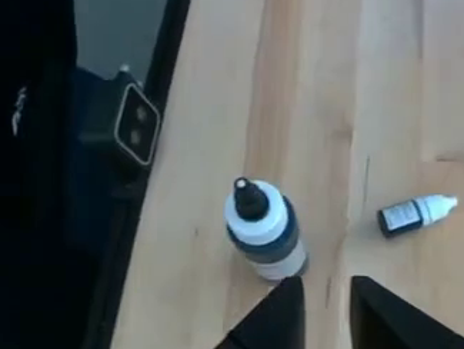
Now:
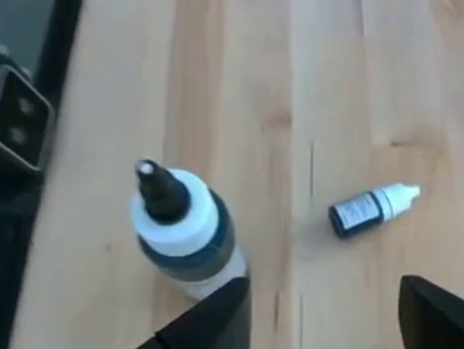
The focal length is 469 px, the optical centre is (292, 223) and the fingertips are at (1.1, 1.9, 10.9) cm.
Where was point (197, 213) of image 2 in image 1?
[273, 214]
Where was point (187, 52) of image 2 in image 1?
[269, 70]
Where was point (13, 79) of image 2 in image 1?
[133, 93]
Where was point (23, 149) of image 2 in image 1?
[138, 148]
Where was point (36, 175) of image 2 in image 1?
[146, 168]
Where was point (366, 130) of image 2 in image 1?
[416, 146]
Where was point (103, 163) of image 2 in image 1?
[197, 158]
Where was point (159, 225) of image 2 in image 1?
[244, 221]
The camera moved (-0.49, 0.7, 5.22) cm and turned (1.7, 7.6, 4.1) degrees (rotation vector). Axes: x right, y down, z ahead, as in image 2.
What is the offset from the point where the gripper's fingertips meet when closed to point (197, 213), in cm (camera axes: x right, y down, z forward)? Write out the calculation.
Same point in image 1: (273, 214)
Lens distortion: small
Corrected for the turn = (273, 214) rotated by (-1.7, -7.6, -4.1) degrees = (210, 232)
Disparity in y = 232 − 213 = 19 px
Pixels from centre = 232 − 223 = 9 px
Depth = (focal length × move down − pixels from centre × move ahead) / disparity = (469 × 0.7 − 9 × 5.22) / 19 = (328.3 − 46.98) / 19 = 281.32 / 19 = 14.8 cm
Right of the camera = (x − centre x) × depth / focal length = (197 − 292) × 14.8 / 469 = -3.0 cm
Down from the camera = (y − centre y) × depth / focal length = (213 − 223) × 14.8 / 469 = -0.3 cm
From the fingertips = (right, down, depth) − fingertips = (-3.0, -0.3, 14.8) − (1.1, 1.9, 10.9) = (-4.1, -2.2, 3.9) cm
Would the fingertips close on that exact spot? no
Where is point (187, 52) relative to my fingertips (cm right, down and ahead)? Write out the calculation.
Same point in image 1: (269, 70)
Lens distortion: small
Corrected for the turn = (269, 70) rotated by (-1.7, -7.6, -4.1) degrees = (196, 87)
Disparity in y = 87 − 52 = 35 px
Pixels from centre = 87 − 223 = -136 px
Depth = (focal length × move down − pixels from centre × move ahead) / disparity = (469 × 0.7 − (-136) × 5.22) / 35 = (328.3 − (-709.92)) / 35 = 1038.22 / 35 = 29.7 cm
Right of the camera = (x − centre x) × depth / focal length = (187 − 292) × 29.7 / 469 = -6.6 cm
Down from the camera = (y − centre y) × depth / focal length = (52 − 223) × 29.7 / 469 = -10.8 cm
From the fingertips = (right, down, depth) − fingertips = (-6.6, -10.8, 29.7) − (1.1, 1.9, 10.9) = (-7.7, -12.7, 18.8) cm
Would the fingertips close on that exact spot? no
